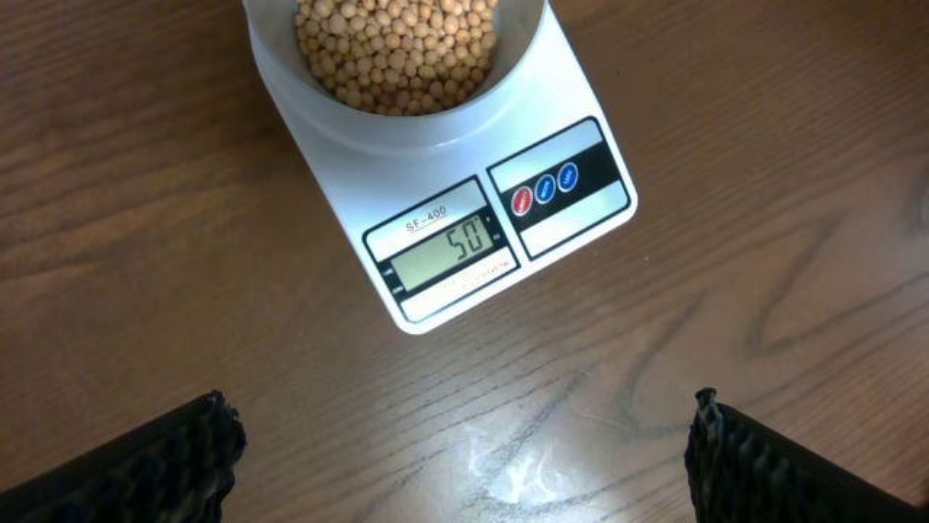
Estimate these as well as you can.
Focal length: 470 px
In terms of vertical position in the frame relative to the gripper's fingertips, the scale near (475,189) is further up.
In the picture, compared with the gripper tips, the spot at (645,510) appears lower.
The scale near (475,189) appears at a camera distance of 24.7 centimetres.
